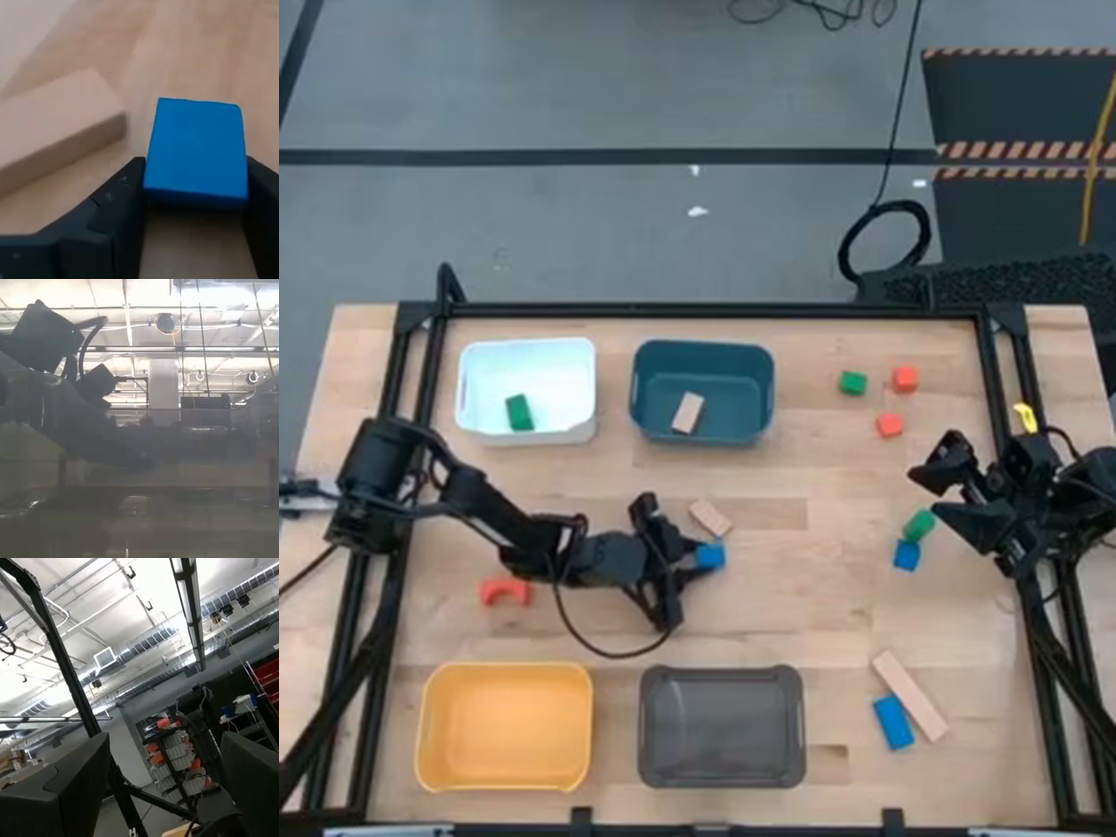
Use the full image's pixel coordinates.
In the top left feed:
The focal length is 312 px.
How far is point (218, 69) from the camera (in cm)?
15.1
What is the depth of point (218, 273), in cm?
9.1
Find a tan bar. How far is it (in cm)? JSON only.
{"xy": [32, 149], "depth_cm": 10.1}
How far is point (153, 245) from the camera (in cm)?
9.6
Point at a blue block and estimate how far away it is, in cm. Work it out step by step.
Pixel: (195, 150)
Endpoints: (149, 151), (247, 159)
Size in pixels = sqrt((247 - 149)^2 + (159 - 151)^2) = 98 px
Physical size ≈ 2.8 cm
Distance from the camera = focal length * physical size / size in pixels = 312 * 2.8 / 98 = 8.9 cm
